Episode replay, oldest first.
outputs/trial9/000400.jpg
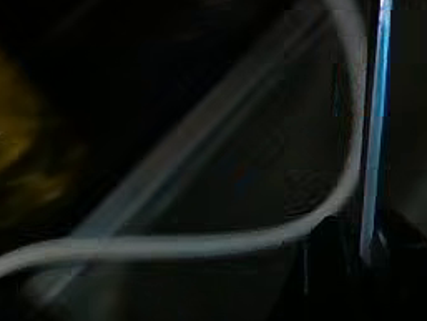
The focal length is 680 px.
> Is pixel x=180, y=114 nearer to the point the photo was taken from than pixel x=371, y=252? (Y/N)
N
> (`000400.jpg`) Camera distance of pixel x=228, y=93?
around 18.0 in
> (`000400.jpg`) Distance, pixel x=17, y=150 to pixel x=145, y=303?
around 4.9 in
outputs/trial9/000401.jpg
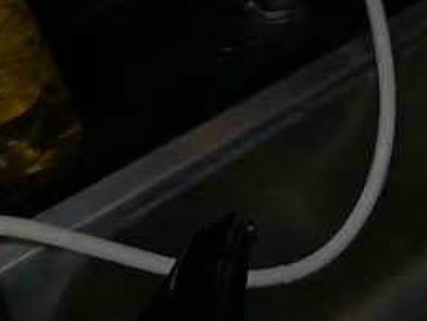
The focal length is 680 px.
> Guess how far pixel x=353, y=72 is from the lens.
around 18.2 in
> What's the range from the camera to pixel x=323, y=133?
around 18.0 in
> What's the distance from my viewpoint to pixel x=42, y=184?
around 16.4 in
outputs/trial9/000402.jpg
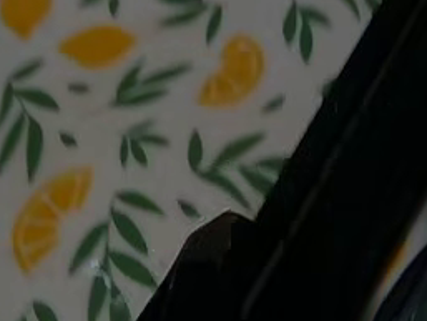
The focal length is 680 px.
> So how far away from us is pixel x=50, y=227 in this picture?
around 6.2 in
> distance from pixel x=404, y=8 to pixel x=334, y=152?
around 1.6 in
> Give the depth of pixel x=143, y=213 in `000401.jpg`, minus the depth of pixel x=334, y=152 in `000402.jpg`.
11.4 in
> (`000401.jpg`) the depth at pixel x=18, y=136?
around 16.5 in
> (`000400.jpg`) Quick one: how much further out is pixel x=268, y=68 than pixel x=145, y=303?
around 2.6 in
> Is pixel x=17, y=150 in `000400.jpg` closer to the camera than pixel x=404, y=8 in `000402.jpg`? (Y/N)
N
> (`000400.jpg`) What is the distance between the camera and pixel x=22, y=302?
around 15.8 in
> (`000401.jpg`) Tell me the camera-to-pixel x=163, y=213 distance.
around 16.4 in
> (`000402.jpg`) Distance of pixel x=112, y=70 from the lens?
around 6.8 in
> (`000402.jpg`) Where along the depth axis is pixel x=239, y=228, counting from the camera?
around 4.2 in
